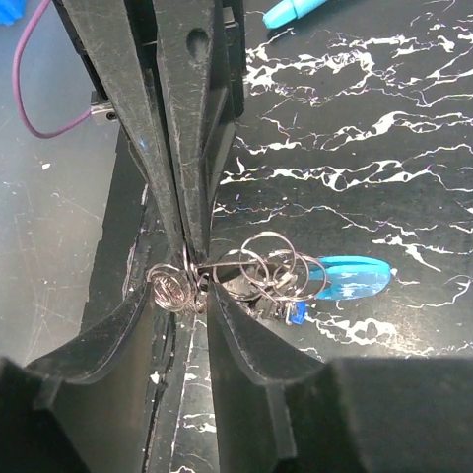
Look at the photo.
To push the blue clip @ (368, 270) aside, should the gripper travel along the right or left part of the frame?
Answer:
right
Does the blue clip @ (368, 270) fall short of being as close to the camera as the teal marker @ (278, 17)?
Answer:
no
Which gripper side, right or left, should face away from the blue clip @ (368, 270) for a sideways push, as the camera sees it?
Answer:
left
